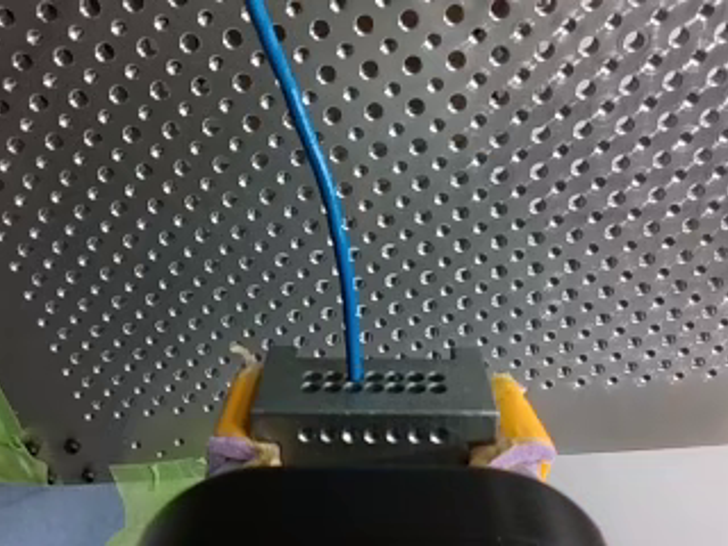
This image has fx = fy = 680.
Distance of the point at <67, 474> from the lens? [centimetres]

48.9 centimetres.

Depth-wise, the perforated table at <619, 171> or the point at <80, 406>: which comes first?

The perforated table at <619, 171>.

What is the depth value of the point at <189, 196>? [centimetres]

36.3 centimetres.

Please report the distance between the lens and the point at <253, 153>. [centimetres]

34.8 centimetres.

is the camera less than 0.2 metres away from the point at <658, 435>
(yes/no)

No.

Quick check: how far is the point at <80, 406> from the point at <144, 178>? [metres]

0.181 metres.

